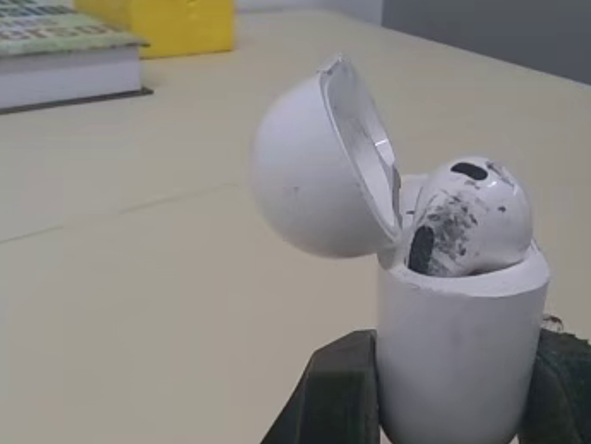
(1) Which sideways nudge to the earbud near (473, 215) is the risky one with the lid nearby, right or left from the camera's view?
Solution: Left
(2) If the lid were shoved straight toward the earbud near (473, 215), which way would it slide in the camera's view, right or left?
Solution: Right
